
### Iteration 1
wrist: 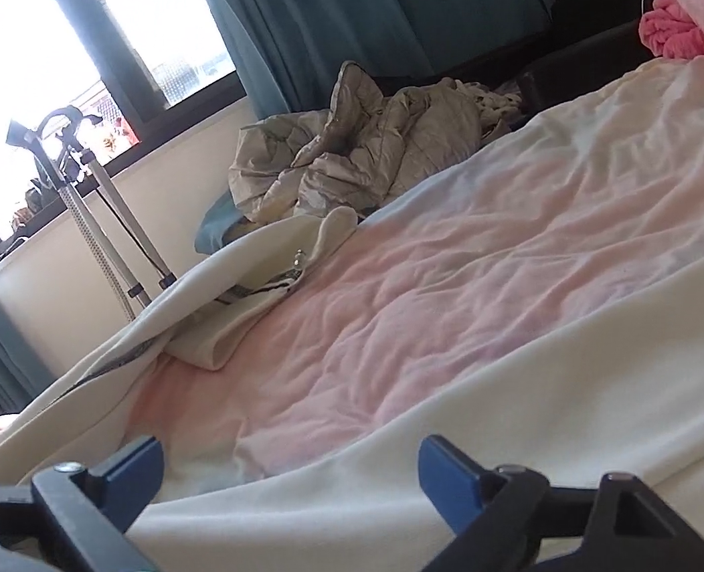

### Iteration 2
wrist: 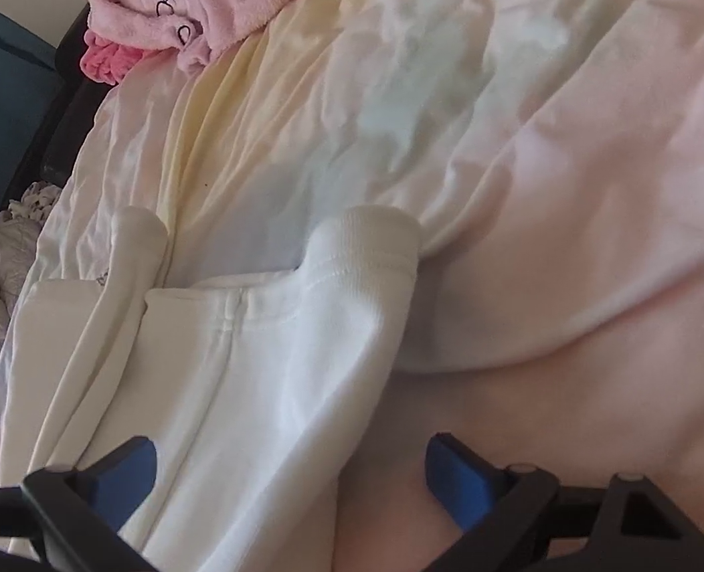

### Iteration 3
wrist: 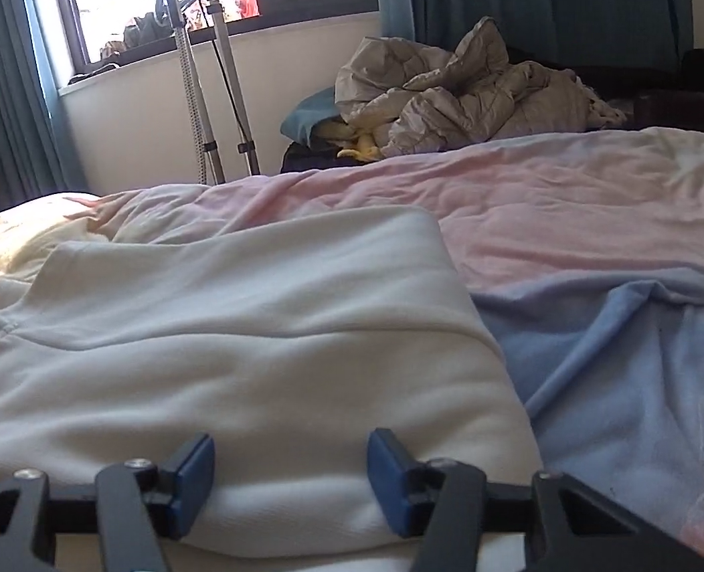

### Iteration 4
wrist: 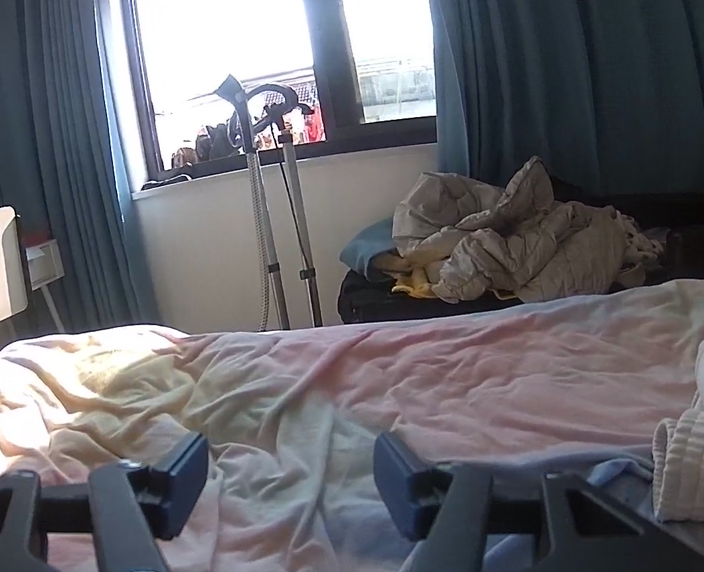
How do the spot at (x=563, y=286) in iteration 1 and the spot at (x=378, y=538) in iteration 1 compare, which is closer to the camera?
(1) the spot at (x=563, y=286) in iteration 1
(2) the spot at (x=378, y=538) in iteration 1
2
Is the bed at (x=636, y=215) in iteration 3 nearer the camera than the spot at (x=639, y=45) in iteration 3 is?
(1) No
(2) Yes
2
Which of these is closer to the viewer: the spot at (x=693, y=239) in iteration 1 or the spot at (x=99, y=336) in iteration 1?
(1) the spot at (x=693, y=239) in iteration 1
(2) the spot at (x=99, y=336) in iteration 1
1
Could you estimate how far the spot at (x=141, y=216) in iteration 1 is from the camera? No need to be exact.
5 feet.
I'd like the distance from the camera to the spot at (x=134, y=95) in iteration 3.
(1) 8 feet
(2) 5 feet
2
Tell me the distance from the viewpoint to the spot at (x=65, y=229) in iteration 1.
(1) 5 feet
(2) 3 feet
1
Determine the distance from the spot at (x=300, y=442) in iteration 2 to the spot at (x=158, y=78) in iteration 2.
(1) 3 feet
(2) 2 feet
2
